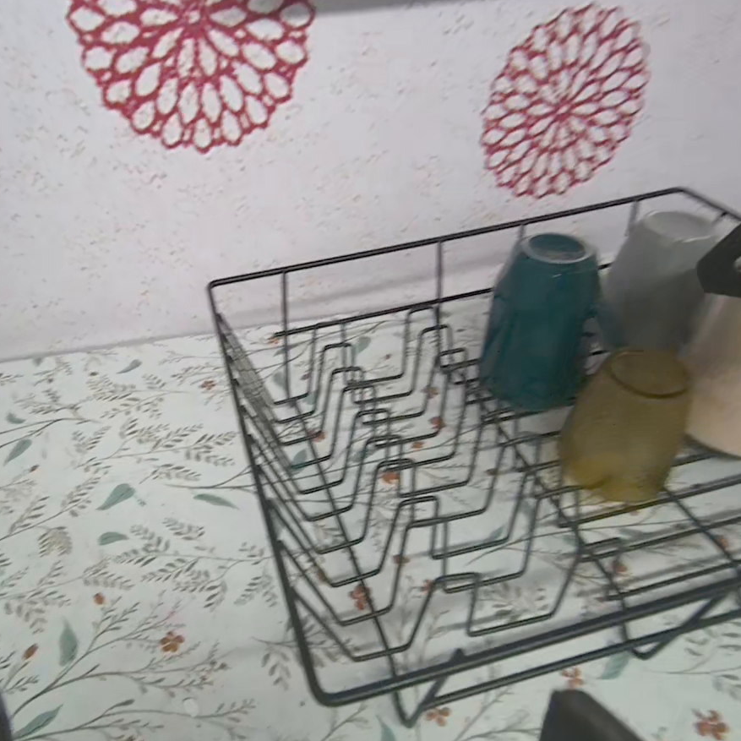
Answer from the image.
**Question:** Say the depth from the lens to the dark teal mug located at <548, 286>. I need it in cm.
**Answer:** Looks like 40.3 cm.

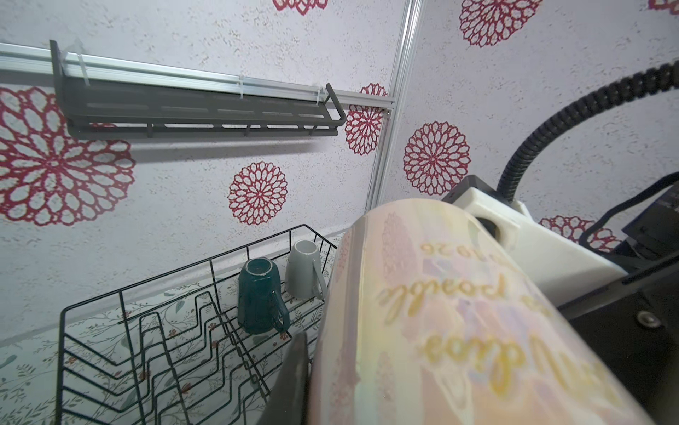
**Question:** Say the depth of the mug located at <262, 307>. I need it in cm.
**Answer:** Looks like 41.1 cm.

